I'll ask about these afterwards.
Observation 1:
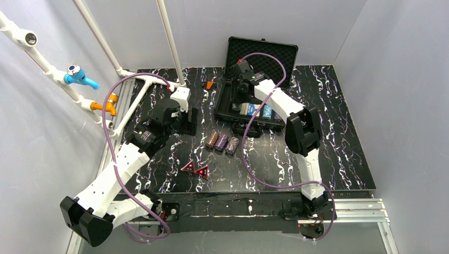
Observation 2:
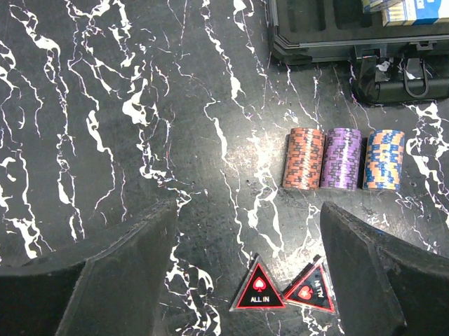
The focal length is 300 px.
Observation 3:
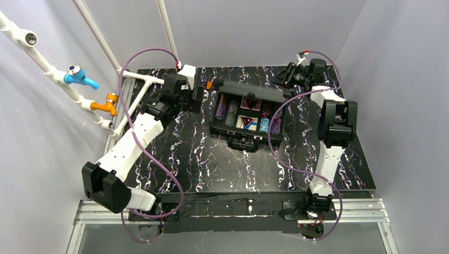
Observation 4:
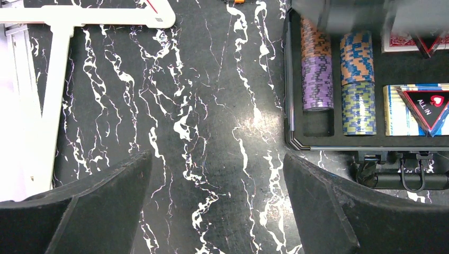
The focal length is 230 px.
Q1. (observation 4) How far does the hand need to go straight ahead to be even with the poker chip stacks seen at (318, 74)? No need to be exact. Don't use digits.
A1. six inches

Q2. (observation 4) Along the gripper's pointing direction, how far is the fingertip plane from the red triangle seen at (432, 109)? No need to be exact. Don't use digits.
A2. four inches

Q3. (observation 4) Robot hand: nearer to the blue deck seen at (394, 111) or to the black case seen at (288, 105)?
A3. the black case

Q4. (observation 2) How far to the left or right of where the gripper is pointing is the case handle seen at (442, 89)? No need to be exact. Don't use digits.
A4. nine inches to the right

